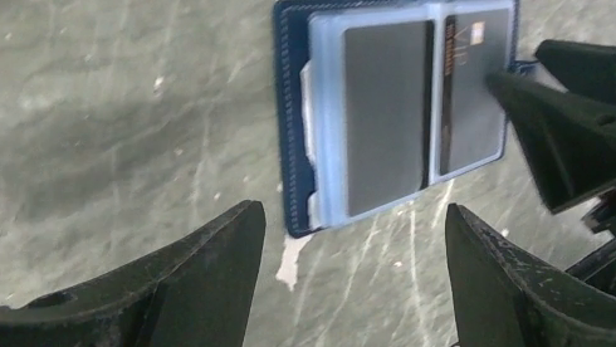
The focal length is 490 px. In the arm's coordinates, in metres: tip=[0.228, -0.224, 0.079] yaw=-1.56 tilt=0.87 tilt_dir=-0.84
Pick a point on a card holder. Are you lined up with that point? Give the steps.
Card holder: at (390, 112)
Spot straight below the gripper: (258, 154)
Gap right in the image ≈ 0.060 m
Gap up in the image ≈ 0.009 m
Image right, in the arm's axes = (cos(yaw), sin(yaw)) = (cos(-1.56), sin(-1.56)) = (0.011, -1.000)
Image up, in the arm's axes = (-sin(yaw), cos(yaw)) = (1.000, 0.011)
Move = gap right × image right + gap up × image up = 0.060 × (0.011, -1.000) + 0.009 × (1.000, 0.011) = (0.010, -0.060) m
New position = tip + move = (0.228, -0.224) + (0.010, -0.060) = (0.238, -0.284) m
Length of the move = √(0.010² + (-0.060)²) = 0.061 m
Lined up (within 0.02 m)? 0.061 ≥ 0.02, so no
